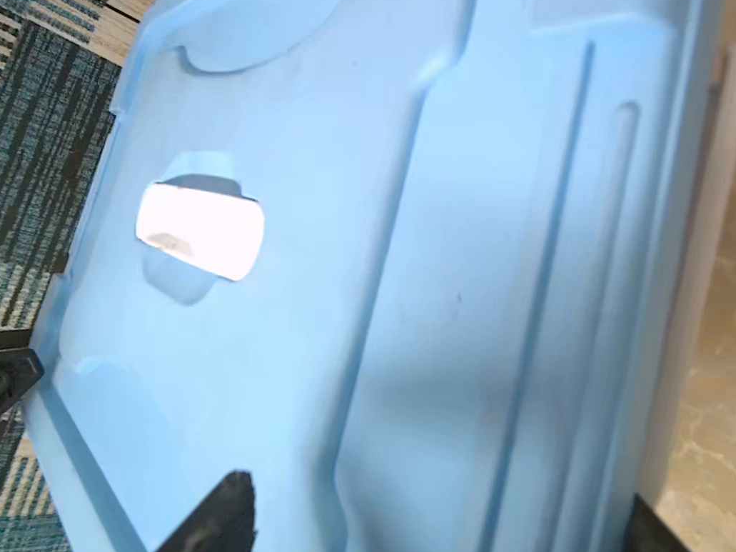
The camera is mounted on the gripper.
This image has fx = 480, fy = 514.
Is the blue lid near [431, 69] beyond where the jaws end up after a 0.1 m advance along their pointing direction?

no

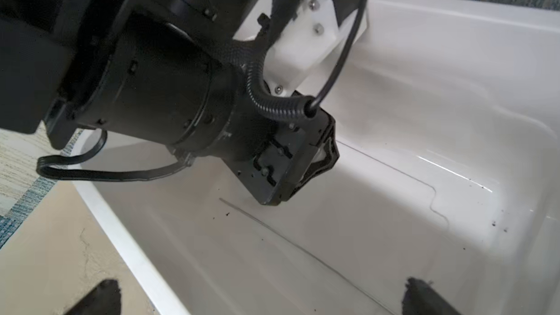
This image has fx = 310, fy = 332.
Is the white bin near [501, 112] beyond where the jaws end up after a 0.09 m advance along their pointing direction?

yes

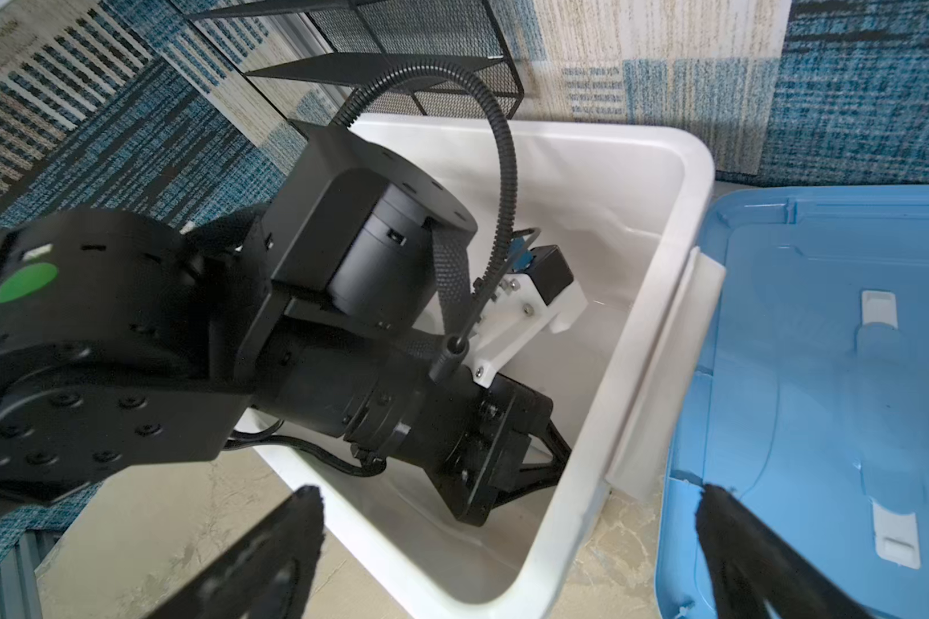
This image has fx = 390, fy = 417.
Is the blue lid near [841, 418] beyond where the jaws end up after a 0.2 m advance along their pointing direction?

no

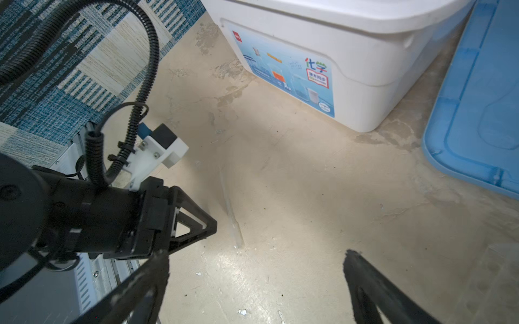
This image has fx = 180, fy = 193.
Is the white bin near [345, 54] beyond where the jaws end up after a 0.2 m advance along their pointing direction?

no

